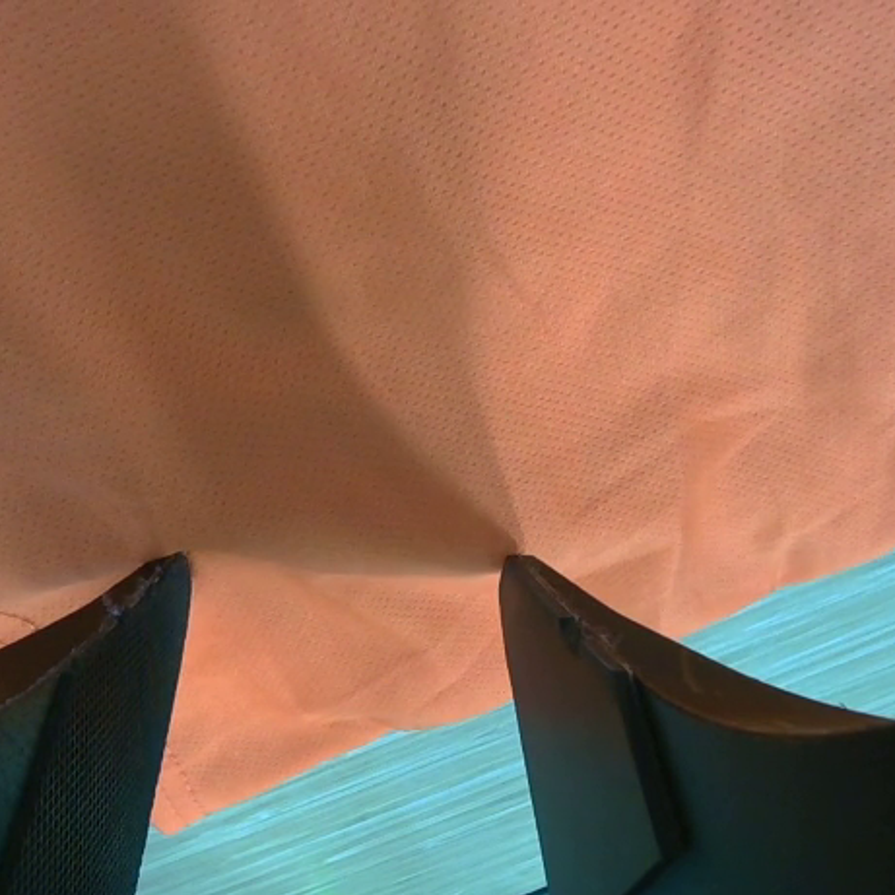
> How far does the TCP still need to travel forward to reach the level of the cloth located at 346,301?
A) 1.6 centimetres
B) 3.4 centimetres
A
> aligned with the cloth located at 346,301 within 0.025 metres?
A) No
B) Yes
A
